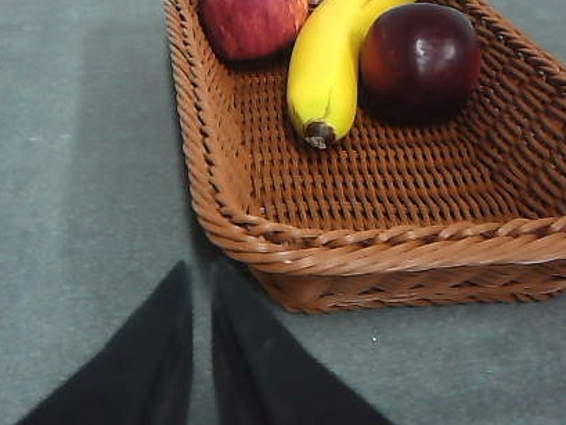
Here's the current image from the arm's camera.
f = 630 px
Operator: Looking at the picture, what's the actual width of the dark purple-brown fruit at [418, 60]?
Robot: Maybe 0.063 m.
Operator: Could you check which is nearer to the camera, the red apple at [252, 0] or the wicker basket at [523, 224]?
Robot: That would be the wicker basket.
Operator: What's the depth to the dark purple-brown fruit at [418, 60]?
Robot: Roughly 0.332 m.
Operator: Estimate the distance from the camera to the banana at [348, 35].
Robot: I'd estimate 0.372 m.
